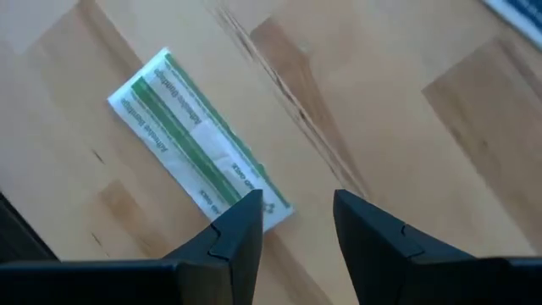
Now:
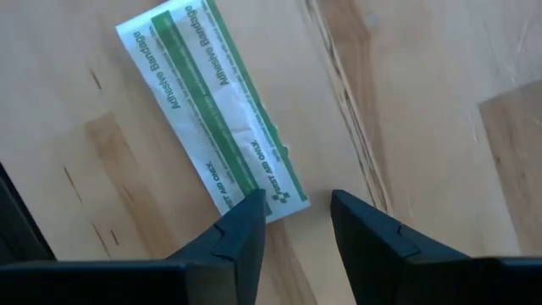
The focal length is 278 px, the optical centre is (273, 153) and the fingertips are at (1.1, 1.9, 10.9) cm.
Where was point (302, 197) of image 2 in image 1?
[286, 205]
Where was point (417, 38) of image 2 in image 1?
[349, 51]
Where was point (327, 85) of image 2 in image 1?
[283, 112]
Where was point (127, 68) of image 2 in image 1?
[121, 129]
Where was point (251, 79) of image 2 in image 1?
[219, 113]
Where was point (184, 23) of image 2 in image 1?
[155, 83]
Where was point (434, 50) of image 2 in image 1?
[366, 57]
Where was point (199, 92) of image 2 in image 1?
[179, 134]
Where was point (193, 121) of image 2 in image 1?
[180, 158]
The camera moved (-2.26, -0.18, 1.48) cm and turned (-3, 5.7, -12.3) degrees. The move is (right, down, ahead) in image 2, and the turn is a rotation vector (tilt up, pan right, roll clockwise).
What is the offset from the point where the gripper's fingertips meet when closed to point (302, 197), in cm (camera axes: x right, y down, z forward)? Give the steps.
Same point in image 1: (286, 205)
Lens distortion: small
With the camera's turn undone = (286, 205) rotated by (3, -5.7, 12.3) degrees = (249, 189)
Shift in x = 249 − 302 = -53 px
Pixels from centre = 249 − 273 = -24 px
Depth = (focal length × move right − pixels from centre × move ahead) / shift = (278 × (-2.26) − (-24) × 1.48) / (-53) = (-628.28 − (-35.52)) / (-53) = -592.76 / (-53) = 11.2 cm
Right of the camera = (x − centre x) × depth / focal length = (302 − 273) × 11.2 / 278 = 1.2 cm
Down from the camera = (y − centre y) × depth / focal length = (197 − 153) × 11.2 / 278 = 1.8 cm
From the fingertips = (right, down, depth) − fingertips = (1.2, 1.8, 11.2) − (1.1, 1.9, 10.9) = (0.1, -0.1, 0.3) cm
Between the fingers? yes
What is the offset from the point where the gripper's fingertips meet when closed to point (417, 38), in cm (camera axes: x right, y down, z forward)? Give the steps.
Same point in image 1: (349, 51)
Lens distortion: small
With the camera's turn undone = (349, 51) rotated by (3, -5.7, 12.3) degrees = (343, 53)
Shift in x = 343 − 417 = -74 px
Pixels from centre = 343 − 273 = 70 px
Depth = (focal length × move right − pixels from centre × move ahead) / shift = (278 × (-2.26) − 70 × 1.48) / (-74) = (-628.28 − 103.6) / (-74) = -731.88 / (-74) = 9.9 cm
Right of the camera = (x − centre x) × depth / focal length = (417 − 273) × 9.9 / 278 = 5.1 cm
Down from the camera = (y − centre y) × depth / focal length = (38 − 153) × 9.9 / 278 = -4.1 cm
From the fingertips = (right, down, depth) − fingertips = (5.1, -4.1, 9.9) − (1.1, 1.9, 10.9) = (4.0, -6.0, -1.0) cm
Between the fingers? no
